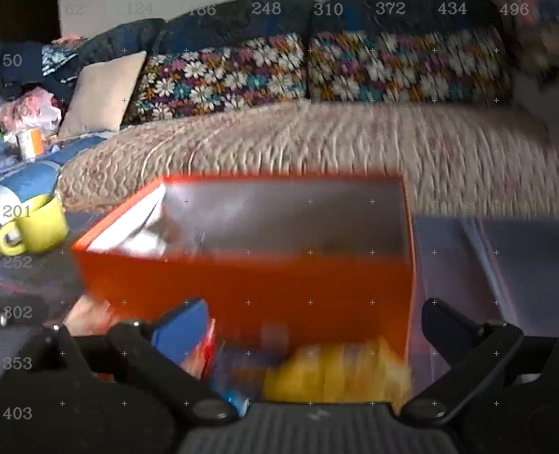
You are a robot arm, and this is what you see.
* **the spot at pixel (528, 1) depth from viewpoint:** 951 millimeters
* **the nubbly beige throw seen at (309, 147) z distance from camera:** 857 millimeters
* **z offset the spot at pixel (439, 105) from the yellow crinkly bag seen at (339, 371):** 904 millimeters
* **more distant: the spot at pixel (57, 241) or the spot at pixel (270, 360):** the spot at pixel (57, 241)
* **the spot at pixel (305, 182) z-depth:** 386 millimeters
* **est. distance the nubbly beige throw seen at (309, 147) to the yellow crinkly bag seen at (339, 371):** 714 millimeters
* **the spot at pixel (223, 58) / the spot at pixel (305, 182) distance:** 1198 millimeters
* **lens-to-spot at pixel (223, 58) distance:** 1369 millimeters
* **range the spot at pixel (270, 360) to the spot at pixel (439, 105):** 1114 millimeters
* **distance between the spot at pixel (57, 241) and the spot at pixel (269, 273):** 467 millimeters
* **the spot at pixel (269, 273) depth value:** 239 millimeters
